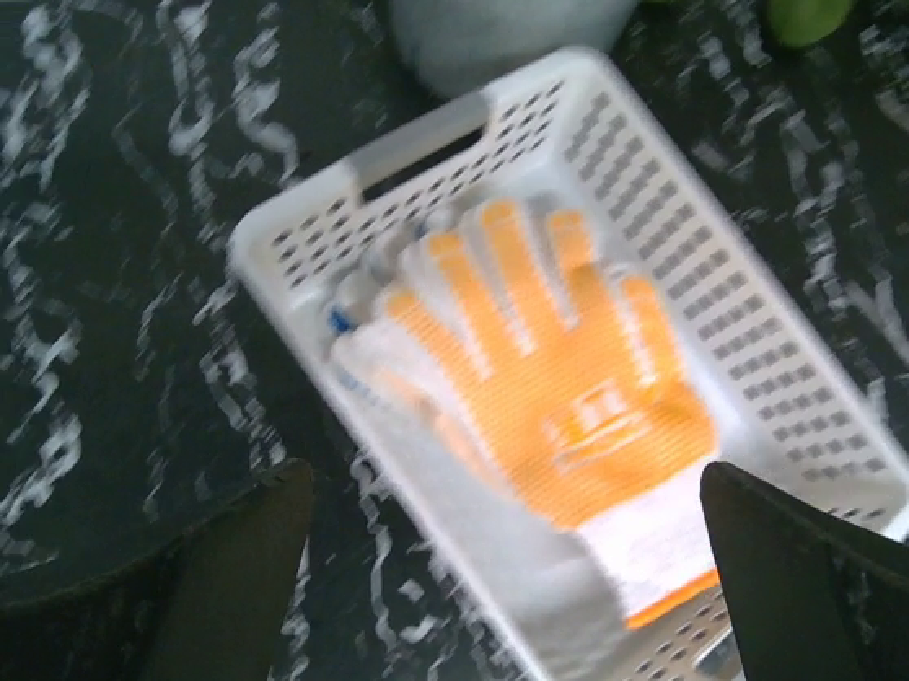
The estimated depth of the basket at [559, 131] from the camera is 36.5 cm.
Projected onto the approach axis, the distance from the fingertips to the glove at [541, 362] comes to 14.4 cm.
Compared with the jaws, the glove at [541, 362] is off to the right.
